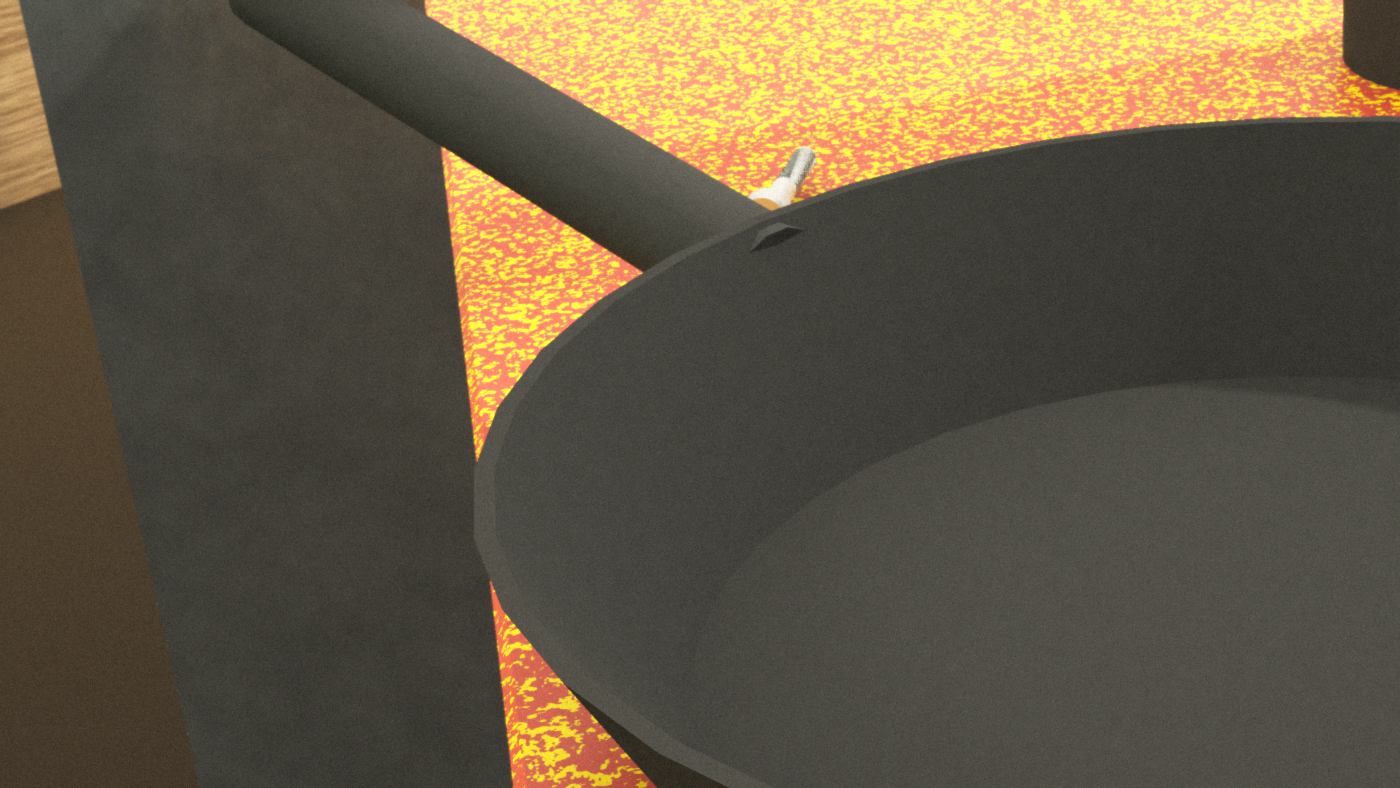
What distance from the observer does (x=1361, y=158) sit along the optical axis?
17.00 inches

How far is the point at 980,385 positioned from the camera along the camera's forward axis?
0.43 m

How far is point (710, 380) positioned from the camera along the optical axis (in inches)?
15.73

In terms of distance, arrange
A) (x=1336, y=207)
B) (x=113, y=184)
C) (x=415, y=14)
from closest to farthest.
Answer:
(x=1336, y=207)
(x=415, y=14)
(x=113, y=184)

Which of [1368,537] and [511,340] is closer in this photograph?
[1368,537]

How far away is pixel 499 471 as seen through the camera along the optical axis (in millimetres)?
339

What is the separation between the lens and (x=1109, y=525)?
38.8 centimetres

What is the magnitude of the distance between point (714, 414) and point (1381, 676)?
119mm

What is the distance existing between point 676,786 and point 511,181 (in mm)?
204

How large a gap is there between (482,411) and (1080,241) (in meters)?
0.12

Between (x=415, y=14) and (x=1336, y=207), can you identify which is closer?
(x=1336, y=207)

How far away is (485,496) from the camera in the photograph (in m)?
0.33

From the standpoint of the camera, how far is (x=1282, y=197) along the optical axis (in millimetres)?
435

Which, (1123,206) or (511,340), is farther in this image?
(511,340)

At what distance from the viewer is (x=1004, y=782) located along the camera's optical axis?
32.5 cm

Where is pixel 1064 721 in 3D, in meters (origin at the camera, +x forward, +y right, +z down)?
(0.338, 0.053, 0.047)

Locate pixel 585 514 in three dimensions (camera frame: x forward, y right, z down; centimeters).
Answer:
(35.7, -1.7, 1.8)

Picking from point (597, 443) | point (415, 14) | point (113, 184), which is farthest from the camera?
point (113, 184)

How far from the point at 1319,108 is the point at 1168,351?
0.17 meters

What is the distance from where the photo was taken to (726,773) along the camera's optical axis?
26.2 cm

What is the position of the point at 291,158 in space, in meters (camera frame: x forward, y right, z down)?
(1.413, -0.247, -0.142)

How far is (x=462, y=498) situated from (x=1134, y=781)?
121.7 centimetres

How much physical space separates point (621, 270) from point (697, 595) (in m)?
0.16
